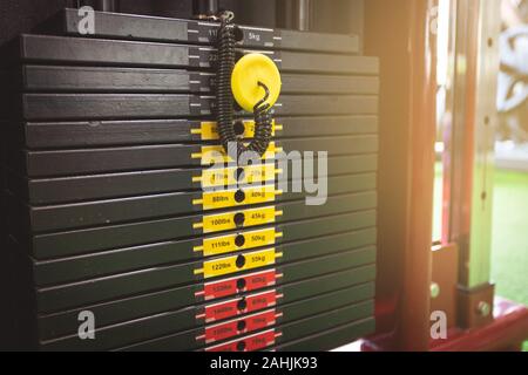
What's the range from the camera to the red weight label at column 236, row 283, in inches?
About 33.5in
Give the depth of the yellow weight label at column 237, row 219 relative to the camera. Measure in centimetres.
About 83.7cm
